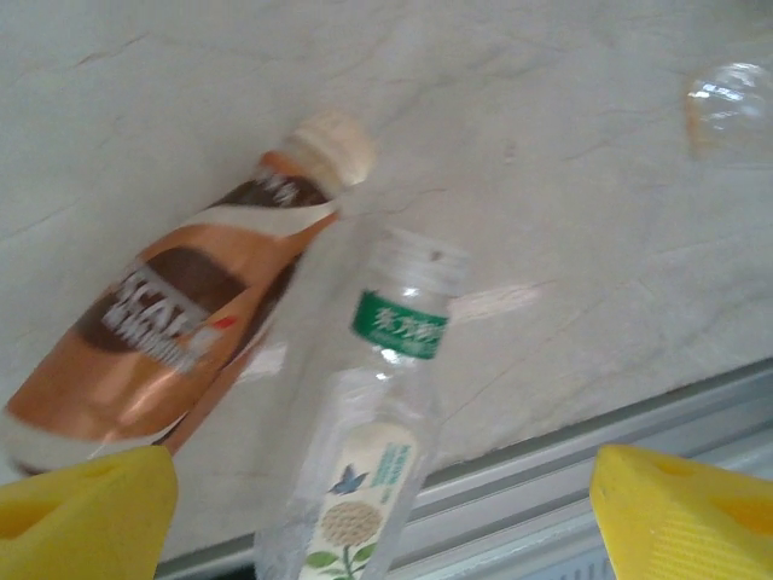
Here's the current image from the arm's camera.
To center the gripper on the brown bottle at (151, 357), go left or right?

Left.

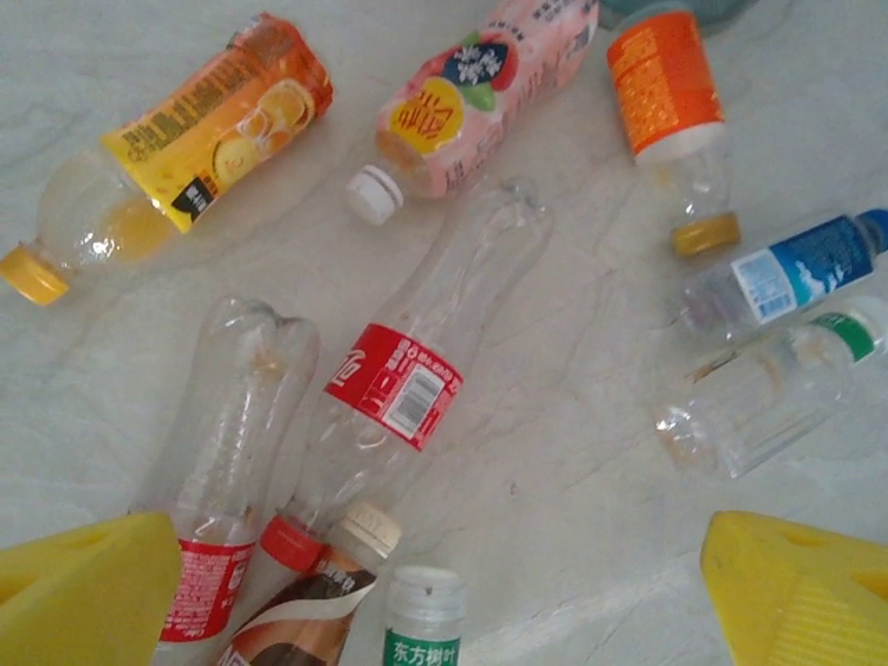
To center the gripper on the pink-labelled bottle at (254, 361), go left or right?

Left.

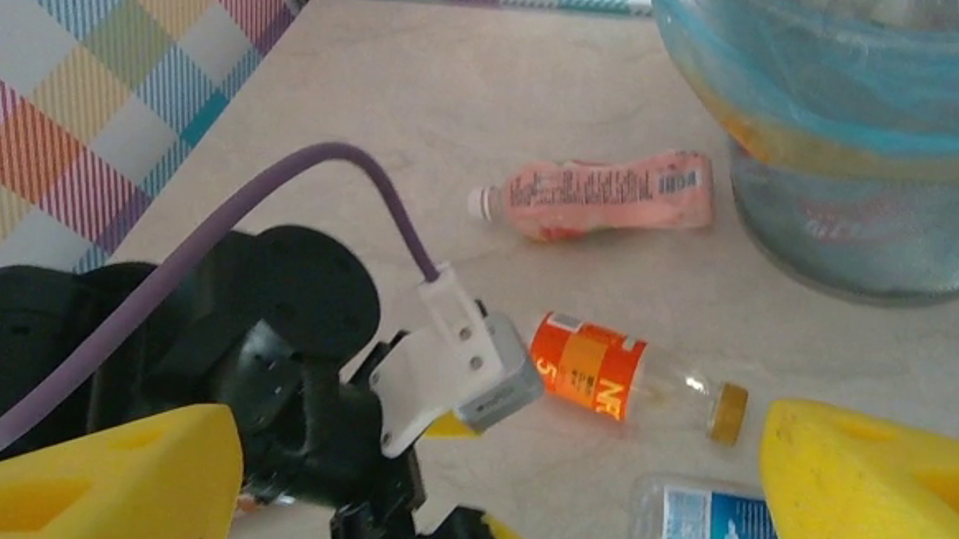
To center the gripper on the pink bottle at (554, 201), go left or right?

Right.

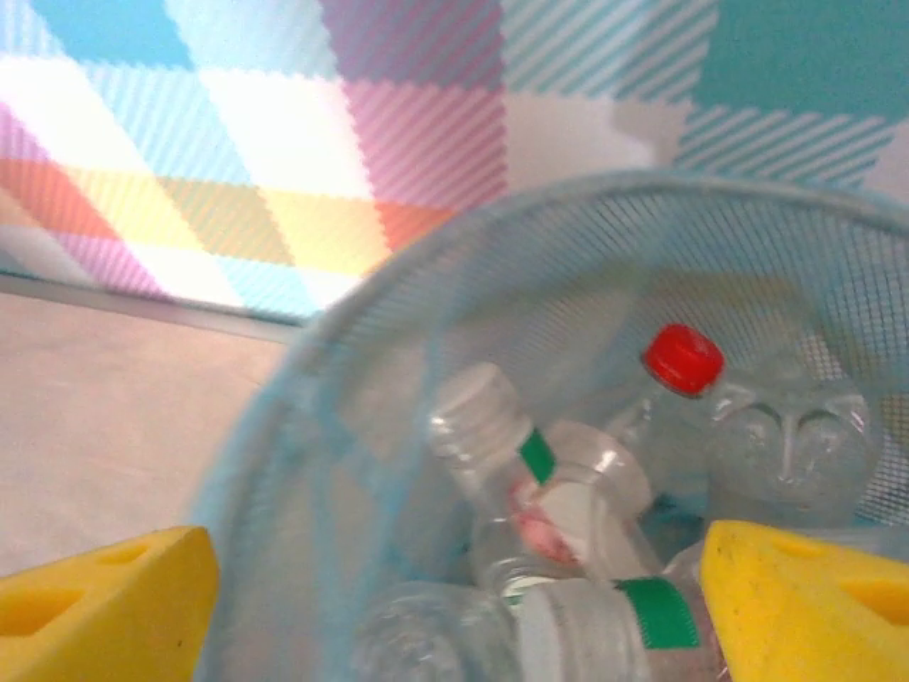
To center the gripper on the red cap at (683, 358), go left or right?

Right.

